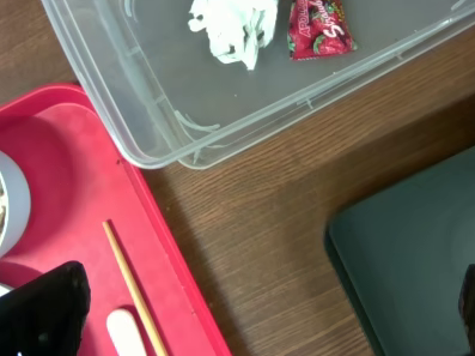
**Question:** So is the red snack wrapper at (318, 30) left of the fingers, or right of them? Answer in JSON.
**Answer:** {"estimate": "right"}

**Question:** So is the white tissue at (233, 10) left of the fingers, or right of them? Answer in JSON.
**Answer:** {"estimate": "left"}

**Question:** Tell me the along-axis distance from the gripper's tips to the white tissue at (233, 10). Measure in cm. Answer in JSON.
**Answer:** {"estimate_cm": 24.1}

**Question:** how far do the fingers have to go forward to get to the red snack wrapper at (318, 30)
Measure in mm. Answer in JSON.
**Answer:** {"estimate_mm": 245}

